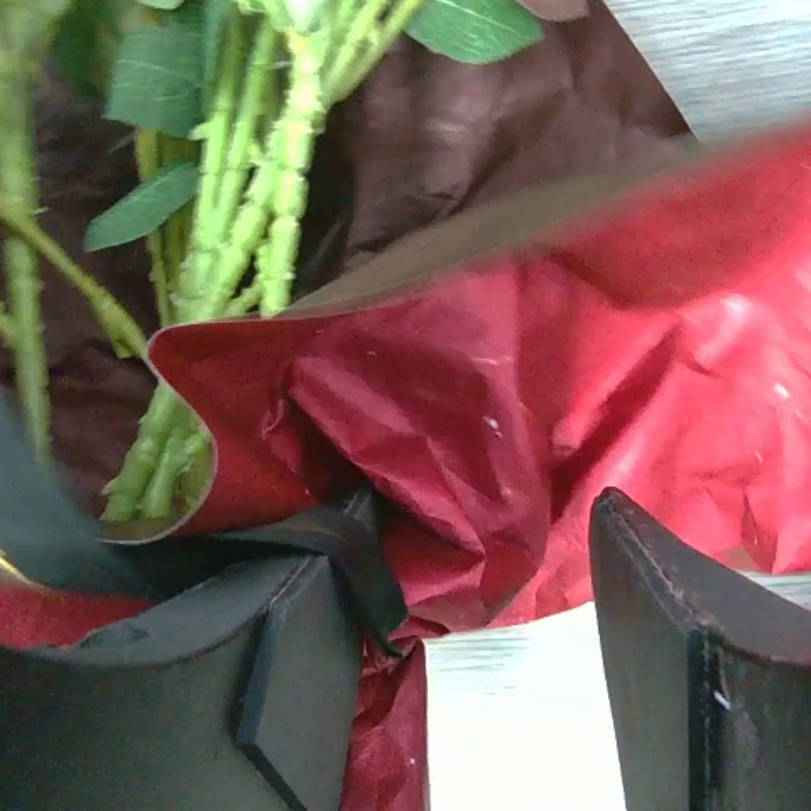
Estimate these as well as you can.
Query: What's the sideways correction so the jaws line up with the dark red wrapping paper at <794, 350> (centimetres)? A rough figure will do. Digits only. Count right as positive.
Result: +9
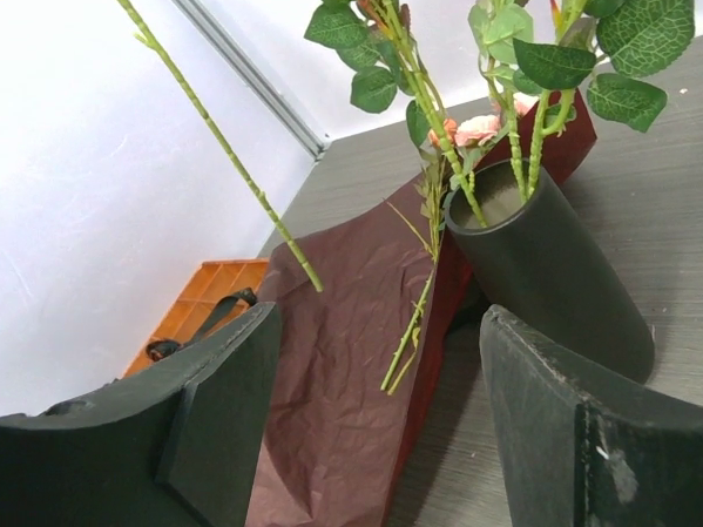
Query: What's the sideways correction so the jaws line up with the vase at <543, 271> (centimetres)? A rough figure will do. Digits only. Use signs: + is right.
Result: +10
